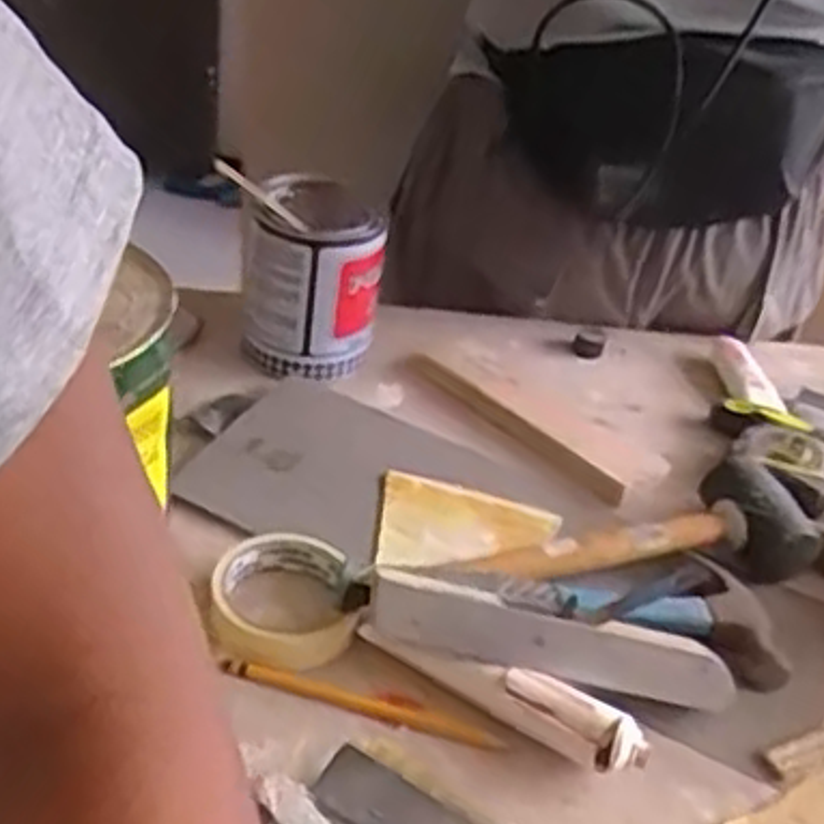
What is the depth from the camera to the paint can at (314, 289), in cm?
93.5
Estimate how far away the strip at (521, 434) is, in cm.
89.8
